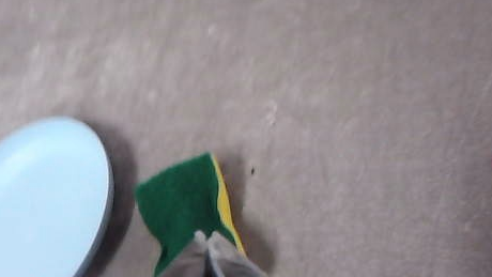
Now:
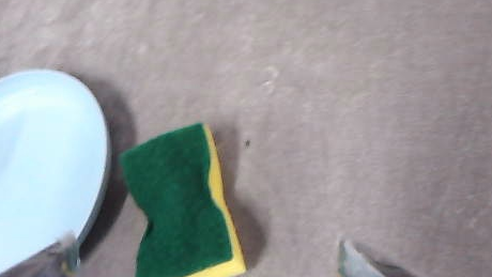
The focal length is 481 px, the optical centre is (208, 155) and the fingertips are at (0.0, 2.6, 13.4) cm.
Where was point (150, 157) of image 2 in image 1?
[161, 187]
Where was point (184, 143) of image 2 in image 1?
[193, 172]
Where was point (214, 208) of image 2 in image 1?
[223, 229]
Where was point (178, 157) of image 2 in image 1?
[187, 185]
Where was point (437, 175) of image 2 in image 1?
[431, 186]
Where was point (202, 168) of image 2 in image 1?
[211, 193]
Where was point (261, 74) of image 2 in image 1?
[262, 109]
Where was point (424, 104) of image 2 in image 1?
[412, 123]
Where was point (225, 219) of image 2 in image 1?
[234, 240]
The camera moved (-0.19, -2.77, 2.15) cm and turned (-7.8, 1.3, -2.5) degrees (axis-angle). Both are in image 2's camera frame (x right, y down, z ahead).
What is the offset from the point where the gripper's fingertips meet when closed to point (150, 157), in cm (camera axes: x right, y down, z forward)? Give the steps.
Match in image 1: (161, 187)
Lens distortion: small
Corrected for the turn = (161, 187) rotated by (7.8, -1.3, 2.5) degrees = (150, 119)
Disparity in y = 119 - 157 = -38 px
Pixels from centre = 119 - 155 = -36 px
Depth = (focal length * move down - pixels from centre * move ahead) / disparity = (481 * (-2.77) - (-36) * 2.15) / (-38) = (-1332.37 - (-77.4)) / (-38) = -1254.97 / (-38) = 33.0 cm
Right of the camera = (x - centre x) * depth / focal length = (150 - 208) * 33.0 / 481 = -4.0 cm
Down from the camera = (y - centre y) * depth / focal length = (157 - 155) * 33.0 / 481 = 0.1 cm
Offset = (right, down, depth) - fingertips = (-4.0, 0.1, 33.0) - (0.0, 2.6, 13.4) = (-4.0, -2.5, 19.6) cm
Between the fingers? no
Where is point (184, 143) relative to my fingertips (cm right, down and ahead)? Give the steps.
Match in image 1: (193, 172)
Lens distortion: small
Corrected for the turn = (193, 172) rotated by (7.8, -1.3, 2.5) degrees = (183, 105)
Disparity in y = 105 - 143 = -38 px
Pixels from centre = 105 - 155 = -50 px
Depth = (focal length * move down - pixels from centre * move ahead) / disparity = (481 * (-2.77) - (-50) * 2.15) / (-38) = (-1332.37 - (-107.5)) / (-38) = -1224.87 / (-38) = 32.2 cm
Right of the camera = (x - centre x) * depth / focal length = (184 - 208) * 32.2 / 481 = -1.6 cm
Down from the camera = (y - centre y) * depth / focal length = (143 - 155) * 32.2 / 481 = -0.8 cm
Offset = (right, down, depth) - fingertips = (-1.6, -0.8, 32.2) - (0.0, 2.6, 13.4) = (-1.6, -3.4, 18.8) cm
Between the fingers? no
